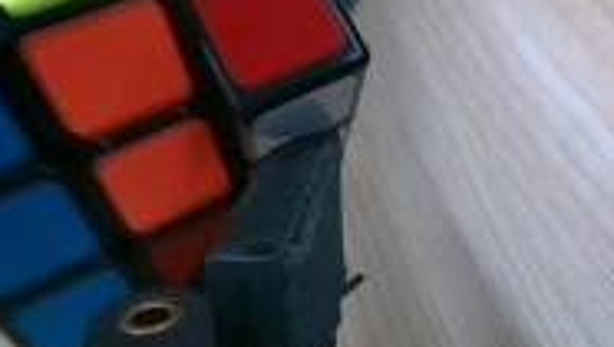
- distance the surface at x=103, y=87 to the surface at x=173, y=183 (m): 0.016
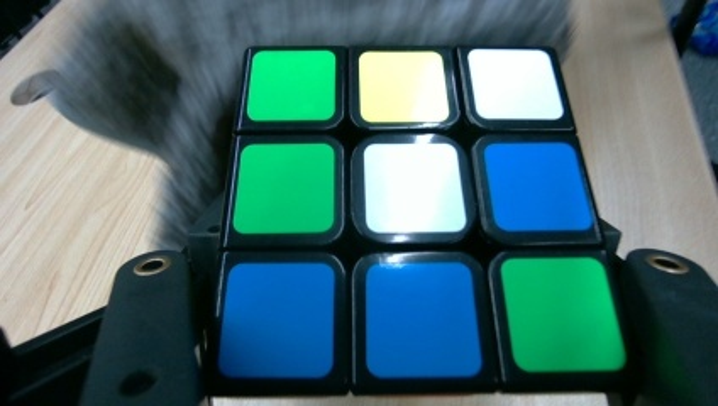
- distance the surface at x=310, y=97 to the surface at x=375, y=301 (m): 0.045
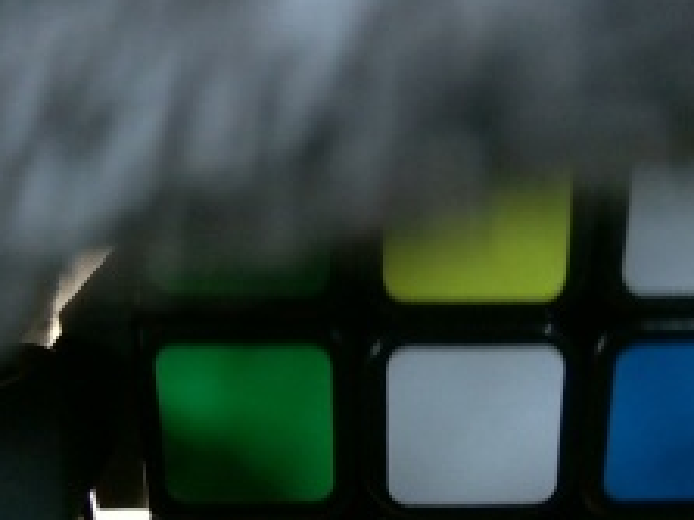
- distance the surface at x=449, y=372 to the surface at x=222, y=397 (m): 0.024
